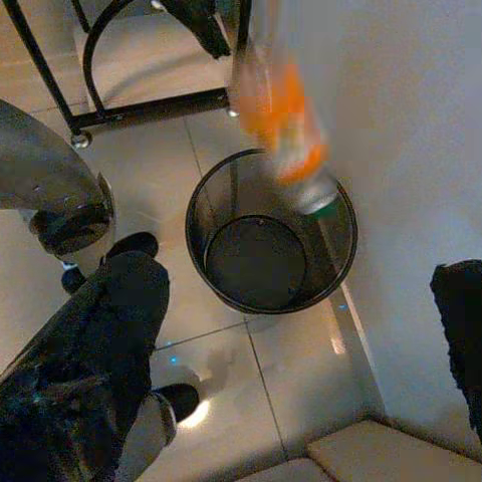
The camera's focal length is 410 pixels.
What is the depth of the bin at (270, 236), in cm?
62.9
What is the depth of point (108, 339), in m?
0.07
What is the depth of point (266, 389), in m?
0.73
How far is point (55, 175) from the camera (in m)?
0.36
